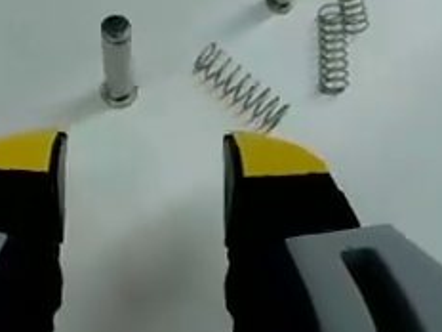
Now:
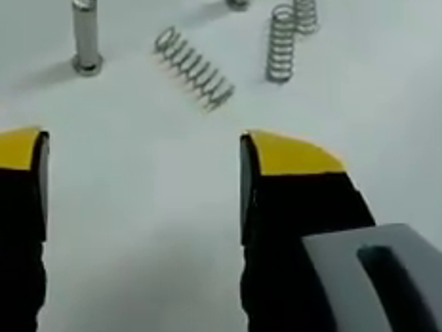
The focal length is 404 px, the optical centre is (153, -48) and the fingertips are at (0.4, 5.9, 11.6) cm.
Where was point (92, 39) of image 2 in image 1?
[125, 68]
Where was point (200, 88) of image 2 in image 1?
[251, 108]
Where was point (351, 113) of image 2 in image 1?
[410, 120]
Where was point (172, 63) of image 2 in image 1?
[216, 84]
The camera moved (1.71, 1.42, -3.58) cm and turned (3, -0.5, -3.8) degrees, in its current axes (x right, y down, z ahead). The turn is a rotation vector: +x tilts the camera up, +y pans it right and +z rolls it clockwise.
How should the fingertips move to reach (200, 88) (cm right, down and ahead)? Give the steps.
Match in image 1: (251, 108)
Lens distortion: too large to triangulate
Depth by eye ≈ 21.4 cm
Right of the camera ≈ 2.6 cm
Down from the camera ≈ 7.5 cm
From the fingertips = (right, down, depth) − fingertips = (2.6, 7.5, 21.4) − (0.4, 5.9, 11.6) = (2.2, 1.6, 9.8) cm
Would closing now pinch that exact spot? no
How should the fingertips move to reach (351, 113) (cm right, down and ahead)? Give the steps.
Match in image 1: (410, 120)
Lens distortion: too large to triangulate
Depth by eye ≈ 20.4 cm
Right of the camera ≈ 11.7 cm
Down from the camera ≈ 9.5 cm
From the fingertips = (right, down, depth) − fingertips = (11.7, 9.5, 20.4) − (0.4, 5.9, 11.6) = (11.3, 3.6, 8.8) cm
Would closing now pinch that exact spot? no
